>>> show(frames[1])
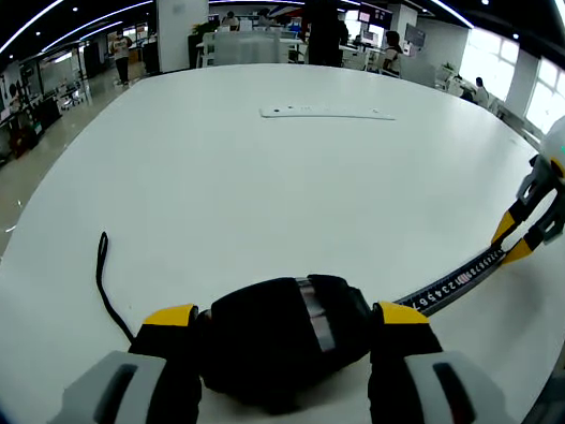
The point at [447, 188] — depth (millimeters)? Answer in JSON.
{"value_mm": 270}
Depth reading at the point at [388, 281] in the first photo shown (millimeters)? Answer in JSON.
{"value_mm": 170}
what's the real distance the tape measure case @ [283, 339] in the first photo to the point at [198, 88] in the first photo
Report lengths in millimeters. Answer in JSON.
{"value_mm": 633}
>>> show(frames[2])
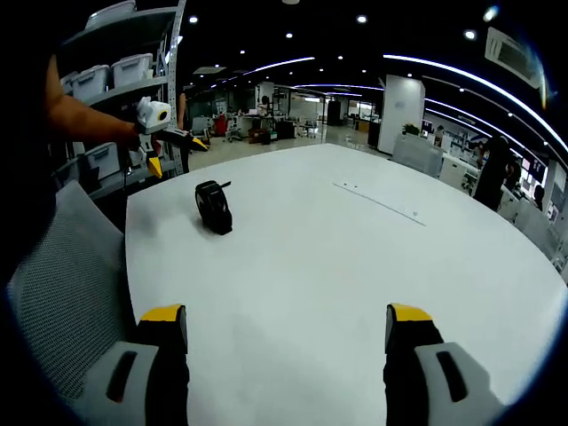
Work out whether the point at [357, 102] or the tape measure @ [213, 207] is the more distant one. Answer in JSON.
{"value": "point at [357, 102]"}
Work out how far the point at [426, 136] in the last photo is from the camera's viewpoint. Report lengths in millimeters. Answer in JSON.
{"value_mm": 3978}
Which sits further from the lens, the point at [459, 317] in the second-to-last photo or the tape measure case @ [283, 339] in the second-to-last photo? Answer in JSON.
{"value": "point at [459, 317] in the second-to-last photo"}
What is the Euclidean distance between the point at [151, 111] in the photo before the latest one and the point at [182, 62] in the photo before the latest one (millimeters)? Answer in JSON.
{"value_mm": 5273}
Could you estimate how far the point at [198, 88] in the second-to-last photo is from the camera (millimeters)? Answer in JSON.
{"value_mm": 522}
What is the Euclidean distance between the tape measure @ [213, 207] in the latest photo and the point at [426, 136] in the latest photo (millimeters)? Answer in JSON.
{"value_mm": 6101}
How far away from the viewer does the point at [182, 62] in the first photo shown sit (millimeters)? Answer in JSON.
{"value_mm": 4053}
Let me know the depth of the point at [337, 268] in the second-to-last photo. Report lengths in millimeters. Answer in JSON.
{"value_mm": 179}
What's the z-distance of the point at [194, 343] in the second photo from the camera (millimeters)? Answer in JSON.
{"value_mm": 164}
